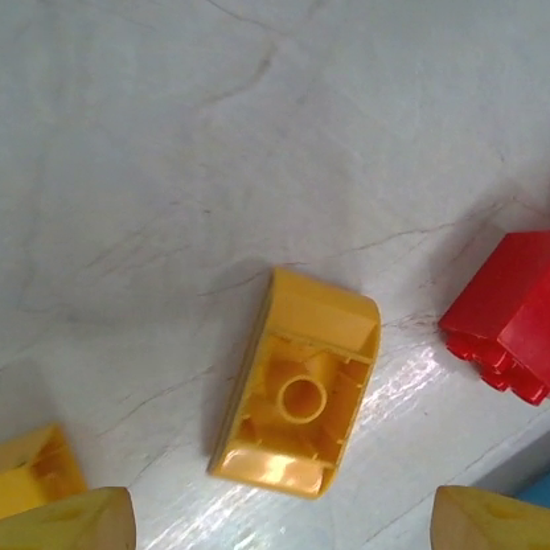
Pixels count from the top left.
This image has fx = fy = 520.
1. If I crop a thin strip at a time from the right side, which of the sloped yellow lego at x=314, y=347 or the red lego at x=548, y=304 stays in the picture longer?
the sloped yellow lego
2. Would a robot be mistaken if it reported that the sloped yellow lego at x=314, y=347 appears right of the red lego at x=548, y=304 in the camera image?
yes
